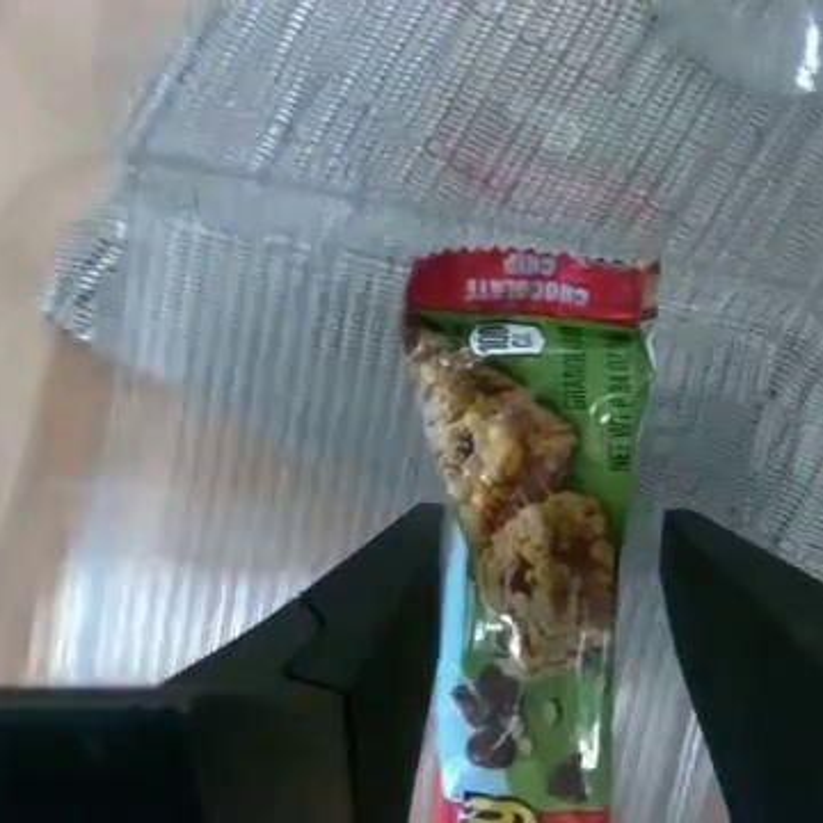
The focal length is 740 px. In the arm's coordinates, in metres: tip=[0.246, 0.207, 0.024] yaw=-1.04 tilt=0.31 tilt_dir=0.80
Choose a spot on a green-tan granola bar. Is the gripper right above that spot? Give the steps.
Green-tan granola bar: pixel (529, 460)
Spot straight below the gripper: (567, 547)
Gap right in the image ≈ -0.005 m
Gap up in the image ≈ 0.015 m
Image right, in the arm's axes = (cos(yaw), sin(yaw)) = (cos(-1.04), sin(-1.04)) = (0.506, -0.862)
Image up, in the arm's axes = (-sin(yaw), cos(yaw)) = (0.862, 0.506)
Move = gap right × image right + gap up × image up = -0.005 × (0.506, -0.862) + 0.015 × (0.862, 0.506) = (0.010, 0.012) m
Goal = tip + move = (0.246, 0.207) + (0.010, 0.012) = (0.256, 0.219) m
Length of the move = √(0.010² + 0.012²) = 0.016 m
Lined up (within 0.02 m)? 0.016 < 0.02, so yes
